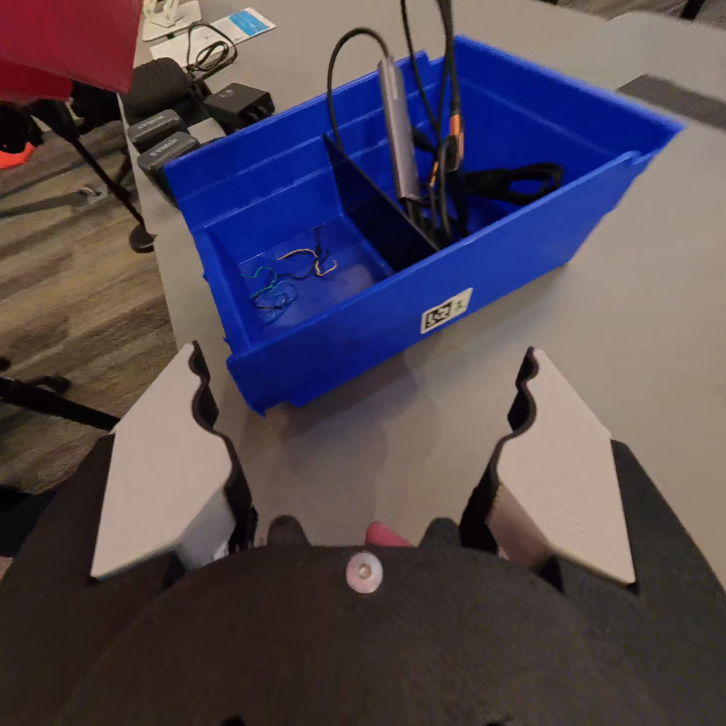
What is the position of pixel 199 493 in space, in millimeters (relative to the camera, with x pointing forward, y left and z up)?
(65, 35, -28)

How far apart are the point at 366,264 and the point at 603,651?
0.943 feet

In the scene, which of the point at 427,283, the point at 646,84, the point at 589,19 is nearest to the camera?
the point at 427,283

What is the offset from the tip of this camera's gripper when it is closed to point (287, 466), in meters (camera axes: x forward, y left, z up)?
(0.070, 0.056, -0.090)

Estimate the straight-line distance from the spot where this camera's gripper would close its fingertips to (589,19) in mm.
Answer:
683

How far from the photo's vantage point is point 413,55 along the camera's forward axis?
0.26 metres

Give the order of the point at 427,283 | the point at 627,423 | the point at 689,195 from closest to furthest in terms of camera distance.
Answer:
the point at 427,283 → the point at 627,423 → the point at 689,195

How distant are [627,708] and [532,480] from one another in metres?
0.04

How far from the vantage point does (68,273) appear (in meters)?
1.54

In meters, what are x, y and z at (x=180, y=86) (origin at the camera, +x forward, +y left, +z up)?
(0.547, 0.327, 0.496)

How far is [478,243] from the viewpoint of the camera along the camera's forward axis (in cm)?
16.3

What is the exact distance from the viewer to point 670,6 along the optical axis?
70.22 inches

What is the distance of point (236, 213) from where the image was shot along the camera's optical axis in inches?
11.19

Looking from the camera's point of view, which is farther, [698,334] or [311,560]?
[698,334]

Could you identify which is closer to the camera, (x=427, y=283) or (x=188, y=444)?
(x=188, y=444)

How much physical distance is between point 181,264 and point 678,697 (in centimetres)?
42.2

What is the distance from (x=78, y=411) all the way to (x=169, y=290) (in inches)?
14.19

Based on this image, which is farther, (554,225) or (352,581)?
(554,225)

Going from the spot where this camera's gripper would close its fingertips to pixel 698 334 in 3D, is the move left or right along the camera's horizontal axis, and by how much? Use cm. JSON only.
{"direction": "right", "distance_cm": 24.0}

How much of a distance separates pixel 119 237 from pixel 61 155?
134.2cm

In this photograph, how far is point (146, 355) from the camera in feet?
3.98

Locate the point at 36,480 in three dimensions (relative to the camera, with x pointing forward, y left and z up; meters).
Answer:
(1.032, 1.106, -0.399)

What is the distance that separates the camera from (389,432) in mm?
222

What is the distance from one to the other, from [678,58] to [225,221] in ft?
1.89

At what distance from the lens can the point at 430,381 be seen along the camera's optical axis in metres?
0.23

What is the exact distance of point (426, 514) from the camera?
0.19 m

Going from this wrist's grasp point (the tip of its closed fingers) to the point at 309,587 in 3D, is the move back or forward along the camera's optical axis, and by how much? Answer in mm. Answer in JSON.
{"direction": "back", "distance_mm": 105}
